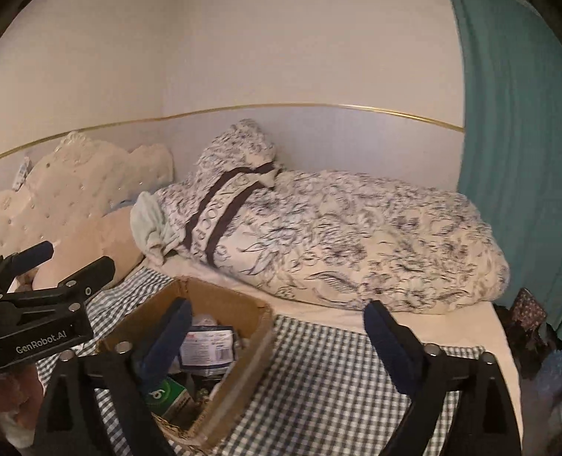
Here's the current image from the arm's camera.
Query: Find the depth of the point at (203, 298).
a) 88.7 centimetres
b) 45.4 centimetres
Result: b
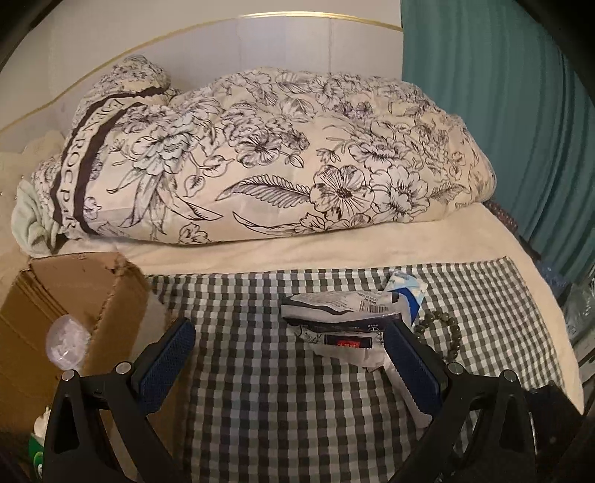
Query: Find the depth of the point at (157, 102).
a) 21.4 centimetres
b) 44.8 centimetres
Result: b
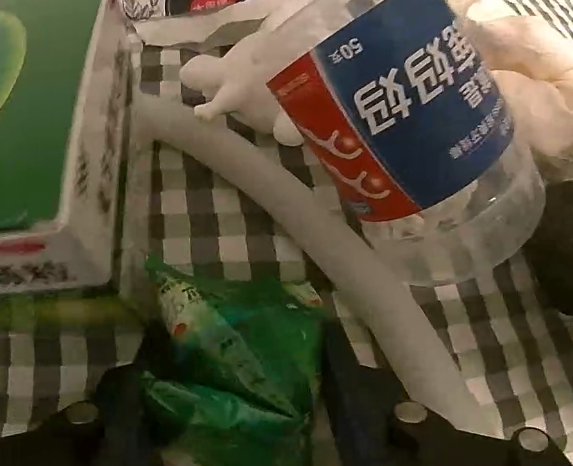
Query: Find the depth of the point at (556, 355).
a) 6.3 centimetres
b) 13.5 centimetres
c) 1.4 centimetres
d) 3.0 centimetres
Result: b
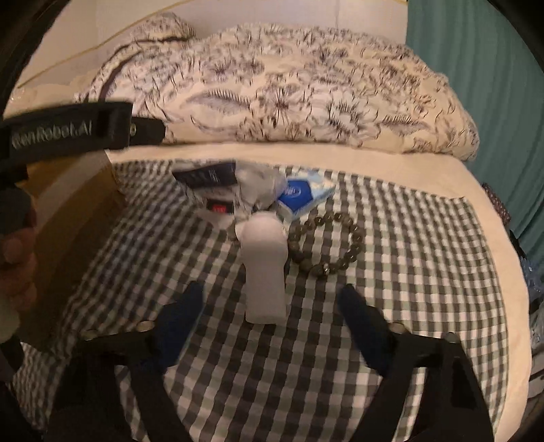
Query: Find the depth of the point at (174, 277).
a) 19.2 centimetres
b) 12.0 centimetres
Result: a
